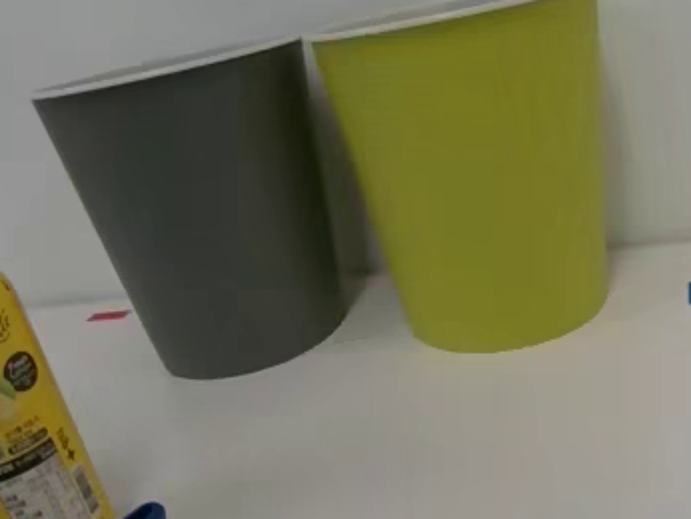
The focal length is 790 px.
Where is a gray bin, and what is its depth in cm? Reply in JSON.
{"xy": [208, 208], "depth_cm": 54.0}
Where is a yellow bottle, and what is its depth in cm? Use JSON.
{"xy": [26, 450], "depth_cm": 37.5}
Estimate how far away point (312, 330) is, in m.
0.626
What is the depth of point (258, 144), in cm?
54.2
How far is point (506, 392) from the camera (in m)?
0.509
